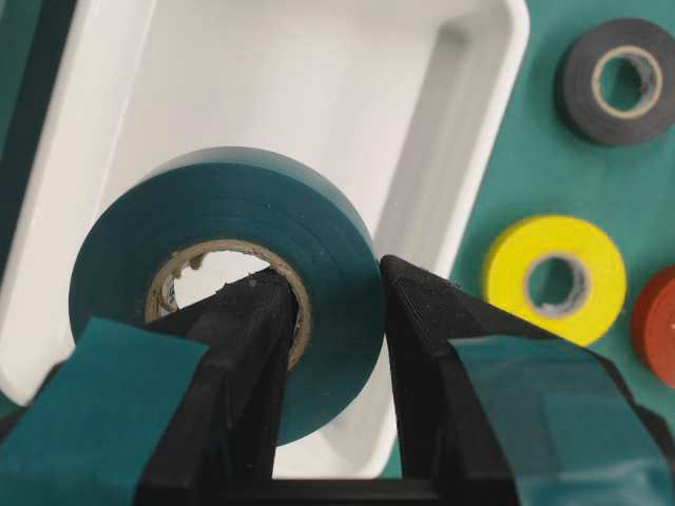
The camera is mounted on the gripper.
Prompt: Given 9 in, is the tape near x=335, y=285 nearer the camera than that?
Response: Yes.

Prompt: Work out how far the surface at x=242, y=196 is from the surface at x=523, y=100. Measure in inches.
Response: Around 11.1 in, point to point.

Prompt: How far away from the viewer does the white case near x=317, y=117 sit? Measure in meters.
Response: 0.381 m, roughly.

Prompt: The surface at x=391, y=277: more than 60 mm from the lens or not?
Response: Yes.

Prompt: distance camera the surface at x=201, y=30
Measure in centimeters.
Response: Somewhere near 37.6 cm.

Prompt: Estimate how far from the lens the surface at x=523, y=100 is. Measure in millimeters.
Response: Maybe 378 mm.

